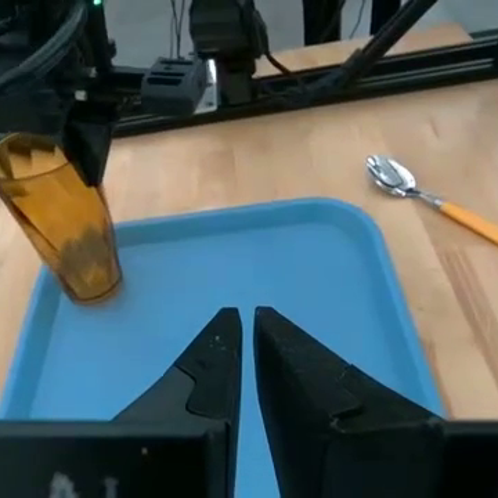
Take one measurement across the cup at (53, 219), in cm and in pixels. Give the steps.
Physical size ~ 8.1 cm
Edges: (27, 237), (99, 189)
Size in pixels = sqrt((99 - 27)**2 + (237 - 189)**2) = 87 px
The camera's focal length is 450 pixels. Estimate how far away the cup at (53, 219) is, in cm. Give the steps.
Depth = focal length * physical size / size in pixels = 450 * 8.1 / 87 = 41.9 cm
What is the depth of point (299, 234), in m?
0.490
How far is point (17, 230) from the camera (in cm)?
58.6
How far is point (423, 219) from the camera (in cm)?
47.4
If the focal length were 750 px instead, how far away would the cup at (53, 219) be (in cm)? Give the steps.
Depth = focal length * physical size / size in pixels = 750 * 8.1 / 87 = 69.8 cm
